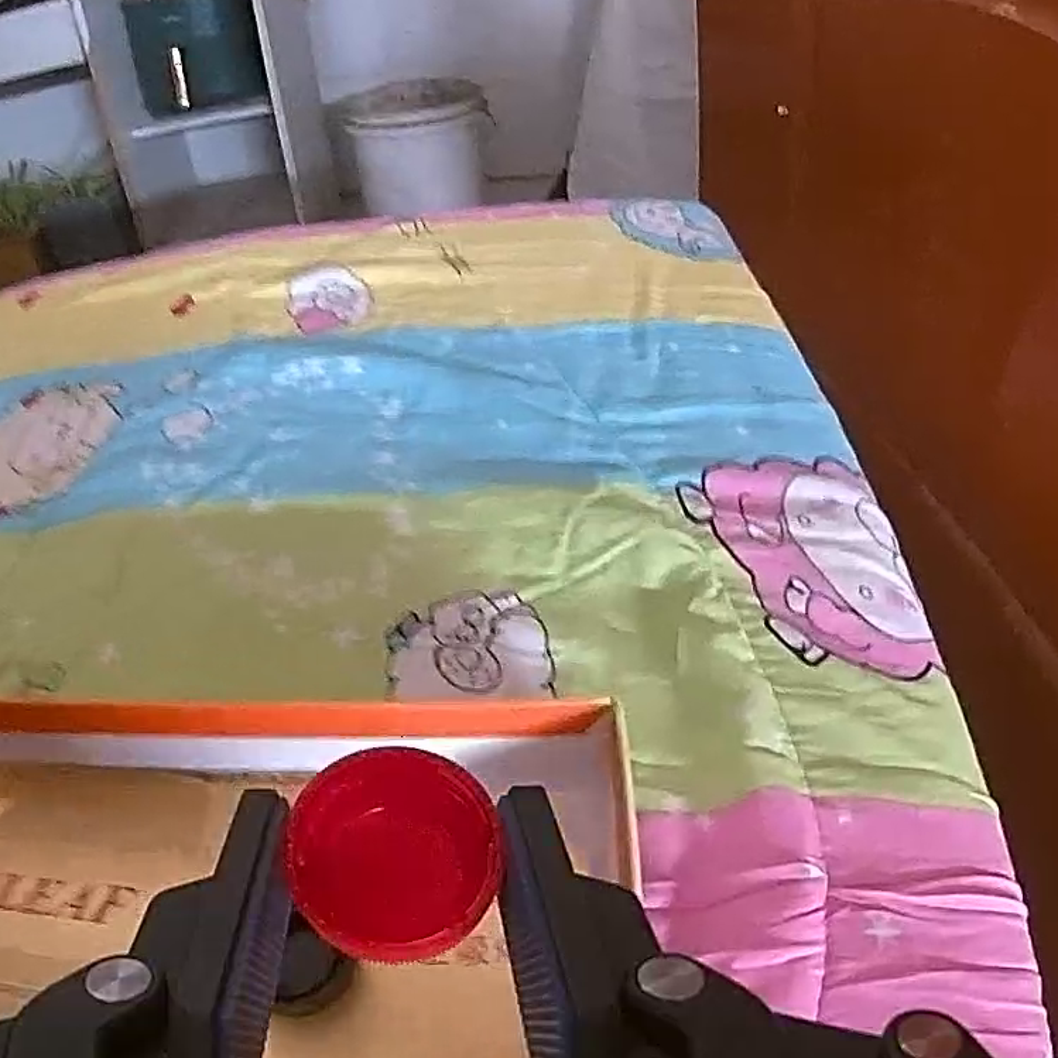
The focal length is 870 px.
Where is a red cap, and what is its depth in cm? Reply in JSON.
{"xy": [394, 836], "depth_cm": 11.7}
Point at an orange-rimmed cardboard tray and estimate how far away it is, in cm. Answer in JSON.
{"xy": [65, 811], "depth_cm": 23.6}
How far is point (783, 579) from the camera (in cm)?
26.1
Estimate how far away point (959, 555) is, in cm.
56.6
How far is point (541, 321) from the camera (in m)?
0.392
